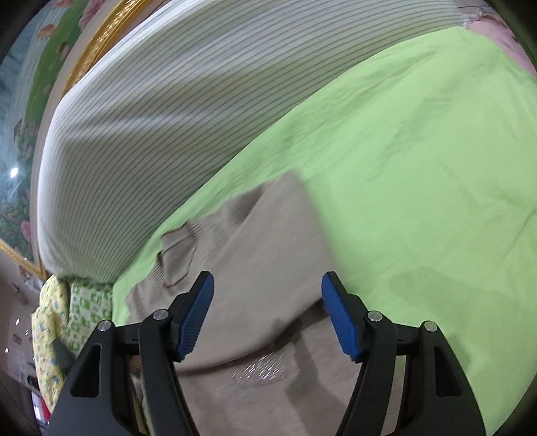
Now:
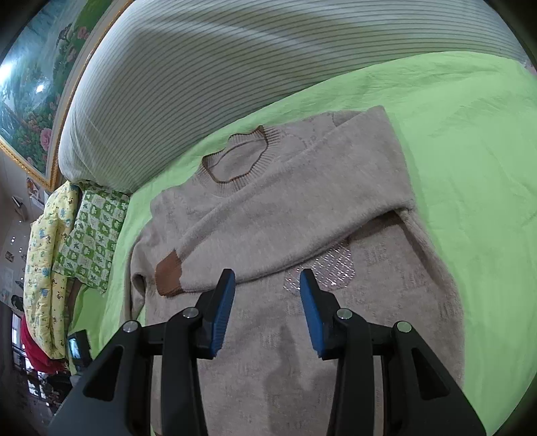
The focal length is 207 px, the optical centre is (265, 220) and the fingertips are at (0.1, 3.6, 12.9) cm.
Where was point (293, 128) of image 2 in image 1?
[215, 220]
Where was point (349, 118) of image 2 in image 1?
[261, 195]
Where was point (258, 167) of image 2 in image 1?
[193, 268]
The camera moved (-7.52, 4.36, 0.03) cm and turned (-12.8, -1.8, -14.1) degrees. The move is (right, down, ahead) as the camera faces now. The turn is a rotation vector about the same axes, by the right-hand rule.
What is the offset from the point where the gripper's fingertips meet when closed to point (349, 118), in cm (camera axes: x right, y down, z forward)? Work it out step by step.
In image 1: (261, 195)
Lens distortion: too large to triangulate
Depth ≈ 23.5 cm
Right of the camera ≈ 11.3 cm
Down from the camera ≈ -13.6 cm
From the fingertips = (right, down, depth) - fingertips = (11.3, -13.6, 23.5) - (0.1, 3.6, 12.9) = (11.2, -17.2, 10.6) cm
Would the fingertips close on that exact spot? no
